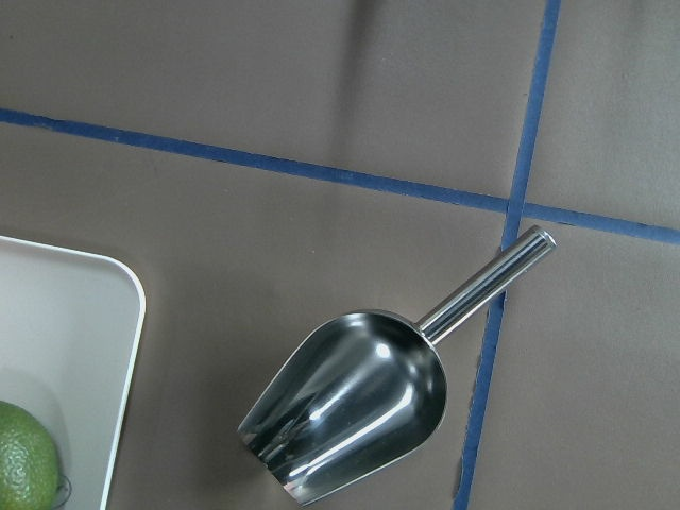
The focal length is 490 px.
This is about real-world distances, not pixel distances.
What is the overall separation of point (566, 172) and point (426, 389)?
0.592 ft

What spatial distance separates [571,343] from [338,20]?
0.925ft

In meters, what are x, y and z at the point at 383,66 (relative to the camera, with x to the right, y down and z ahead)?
(0.030, -0.134, 0.351)

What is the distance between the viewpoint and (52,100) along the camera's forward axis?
0.357 metres

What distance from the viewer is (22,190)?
1.168 ft

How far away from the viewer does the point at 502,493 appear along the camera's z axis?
343mm

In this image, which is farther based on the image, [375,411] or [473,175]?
[473,175]

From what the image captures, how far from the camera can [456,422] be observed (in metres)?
0.345

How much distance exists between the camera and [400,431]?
1.035 ft

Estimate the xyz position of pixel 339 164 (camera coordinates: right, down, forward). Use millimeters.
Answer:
(-1, -64, 350)

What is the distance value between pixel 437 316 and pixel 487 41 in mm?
200

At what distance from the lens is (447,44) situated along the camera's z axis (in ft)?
1.148

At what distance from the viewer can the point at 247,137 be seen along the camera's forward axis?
353 millimetres

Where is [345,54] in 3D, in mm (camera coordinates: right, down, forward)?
(3, -142, 352)

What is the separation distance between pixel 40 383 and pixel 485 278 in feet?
1.030

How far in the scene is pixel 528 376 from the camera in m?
0.344

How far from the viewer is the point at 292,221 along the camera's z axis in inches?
13.80

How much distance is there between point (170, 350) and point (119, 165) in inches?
5.44

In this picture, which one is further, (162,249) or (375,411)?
(162,249)

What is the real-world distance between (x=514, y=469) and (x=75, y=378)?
31.5 cm

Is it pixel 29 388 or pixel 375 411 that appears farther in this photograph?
pixel 29 388
